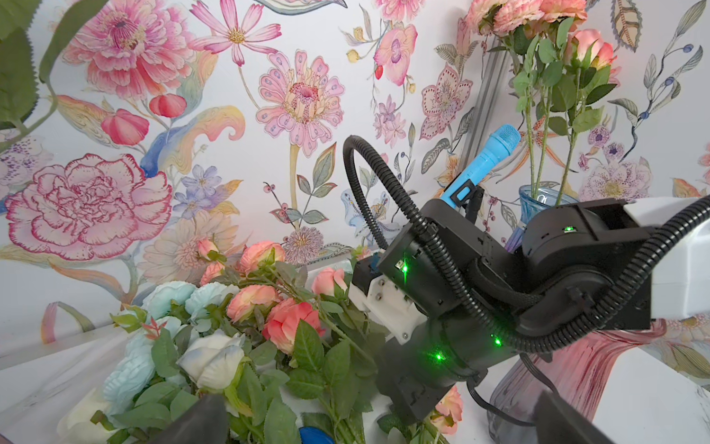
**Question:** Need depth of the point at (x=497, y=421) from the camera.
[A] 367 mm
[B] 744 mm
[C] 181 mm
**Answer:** A

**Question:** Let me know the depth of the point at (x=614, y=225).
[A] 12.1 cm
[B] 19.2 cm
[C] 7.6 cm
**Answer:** B

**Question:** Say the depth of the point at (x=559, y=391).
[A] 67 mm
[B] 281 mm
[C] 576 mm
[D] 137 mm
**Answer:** B

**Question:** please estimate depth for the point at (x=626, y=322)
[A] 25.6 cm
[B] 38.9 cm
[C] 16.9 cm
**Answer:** C

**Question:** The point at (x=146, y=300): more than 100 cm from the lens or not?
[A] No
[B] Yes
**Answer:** A

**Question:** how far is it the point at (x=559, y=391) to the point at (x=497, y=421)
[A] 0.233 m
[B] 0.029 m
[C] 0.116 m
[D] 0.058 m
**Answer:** C

